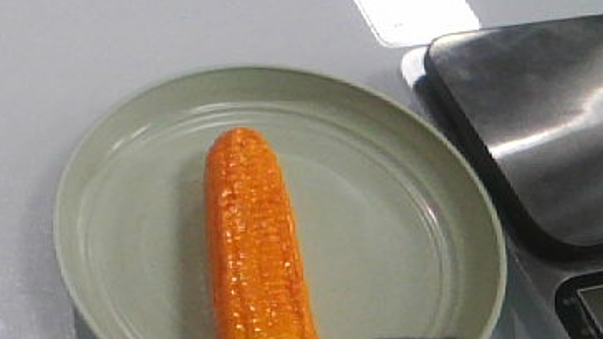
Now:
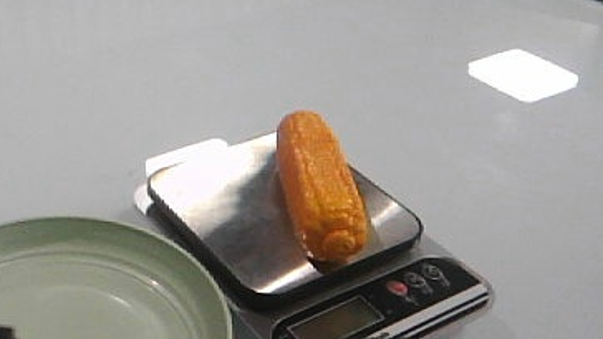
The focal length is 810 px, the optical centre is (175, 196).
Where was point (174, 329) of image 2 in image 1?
[423, 250]
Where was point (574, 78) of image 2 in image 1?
out of view
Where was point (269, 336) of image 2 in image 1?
[550, 295]
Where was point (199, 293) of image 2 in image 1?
[466, 213]
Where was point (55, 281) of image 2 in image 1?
[284, 150]
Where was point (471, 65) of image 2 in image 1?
out of view
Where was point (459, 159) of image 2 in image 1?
out of view
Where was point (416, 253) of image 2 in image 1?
out of view
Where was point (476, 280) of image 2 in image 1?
out of view
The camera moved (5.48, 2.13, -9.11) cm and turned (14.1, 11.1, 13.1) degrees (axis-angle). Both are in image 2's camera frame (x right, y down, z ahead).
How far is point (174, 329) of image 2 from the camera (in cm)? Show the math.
In image 1: (423, 250)
Lens distortion: small
Corrected for the turn = (423, 250) rotated by (-14.1, -11.1, -13.1) degrees = (294, 409)
Parallax in x = 294 − 174 = 120 px
Pixels from centre = 294 − 175 = 119 px
Depth = (focal length × move right − pixels from centre × move ahead) / parallax = (810 × 5.48 − 119 × (-9.11)) / 120 = (4438.8 − (-1084.09)) / 120 = 5522.89 / 120 = 46.0 cm
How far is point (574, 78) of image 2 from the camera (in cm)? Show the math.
In image 1: out of view, so can't triangulate
Depth by eye ≈ 75.0 cm
